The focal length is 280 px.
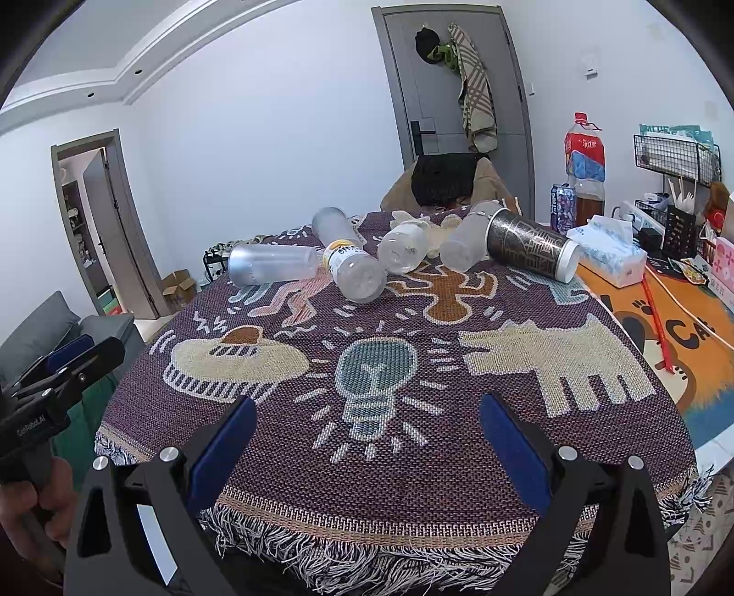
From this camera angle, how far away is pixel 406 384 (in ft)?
0.799

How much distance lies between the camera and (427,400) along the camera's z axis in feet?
0.730

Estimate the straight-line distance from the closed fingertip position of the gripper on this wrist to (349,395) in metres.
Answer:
0.121

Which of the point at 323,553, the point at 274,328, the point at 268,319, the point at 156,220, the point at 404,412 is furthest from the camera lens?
the point at 156,220

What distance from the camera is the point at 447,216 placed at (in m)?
0.600

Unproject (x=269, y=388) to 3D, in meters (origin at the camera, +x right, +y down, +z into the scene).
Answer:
(-0.099, 0.075, 0.266)

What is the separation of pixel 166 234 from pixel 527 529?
9.861 feet

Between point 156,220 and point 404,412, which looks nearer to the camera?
point 404,412

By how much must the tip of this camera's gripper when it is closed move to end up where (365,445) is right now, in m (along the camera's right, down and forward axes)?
(-0.002, 0.062, 0.067)

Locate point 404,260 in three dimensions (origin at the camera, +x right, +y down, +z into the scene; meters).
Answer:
(0.057, -0.081, 0.416)

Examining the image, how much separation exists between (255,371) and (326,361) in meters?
0.082

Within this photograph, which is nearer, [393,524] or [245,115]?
[393,524]

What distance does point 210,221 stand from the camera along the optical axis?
202.8 centimetres

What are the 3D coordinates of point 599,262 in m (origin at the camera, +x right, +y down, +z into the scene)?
(0.366, -0.082, 0.324)

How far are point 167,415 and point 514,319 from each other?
408mm

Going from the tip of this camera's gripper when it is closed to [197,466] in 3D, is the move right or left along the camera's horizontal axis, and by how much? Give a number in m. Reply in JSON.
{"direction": "left", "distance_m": 0.050}

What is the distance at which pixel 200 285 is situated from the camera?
241.5cm

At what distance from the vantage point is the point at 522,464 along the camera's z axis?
2.80 inches

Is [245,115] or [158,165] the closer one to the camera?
[245,115]

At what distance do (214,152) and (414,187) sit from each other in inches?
65.87

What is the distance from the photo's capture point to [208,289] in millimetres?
490

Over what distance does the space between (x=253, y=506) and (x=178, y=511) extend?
0.152 meters

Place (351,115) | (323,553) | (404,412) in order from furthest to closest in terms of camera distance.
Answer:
1. (351,115)
2. (404,412)
3. (323,553)

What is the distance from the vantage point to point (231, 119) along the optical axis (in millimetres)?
1547

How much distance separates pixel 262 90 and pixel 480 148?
1.546 metres

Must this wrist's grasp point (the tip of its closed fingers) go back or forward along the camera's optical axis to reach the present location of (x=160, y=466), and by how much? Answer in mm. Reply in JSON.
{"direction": "back", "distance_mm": 74}

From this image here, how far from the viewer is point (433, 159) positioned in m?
1.039
